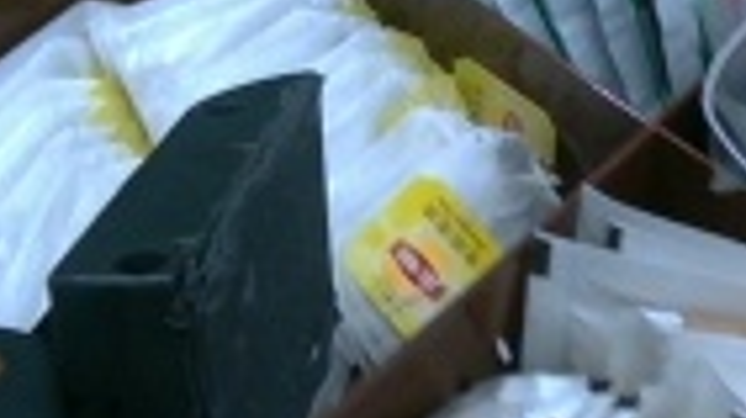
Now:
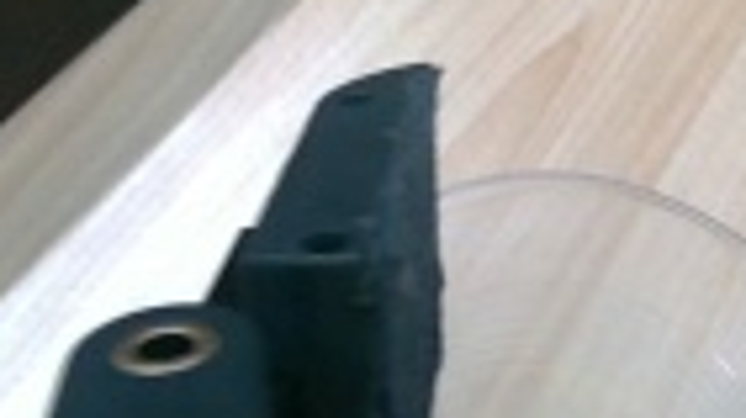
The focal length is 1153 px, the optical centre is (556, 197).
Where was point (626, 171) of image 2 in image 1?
out of view
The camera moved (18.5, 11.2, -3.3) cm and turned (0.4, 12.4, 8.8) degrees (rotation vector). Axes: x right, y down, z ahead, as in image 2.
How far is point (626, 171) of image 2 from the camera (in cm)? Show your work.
In image 1: out of view, so can't triangulate
Depth by eye ~ 28.2 cm
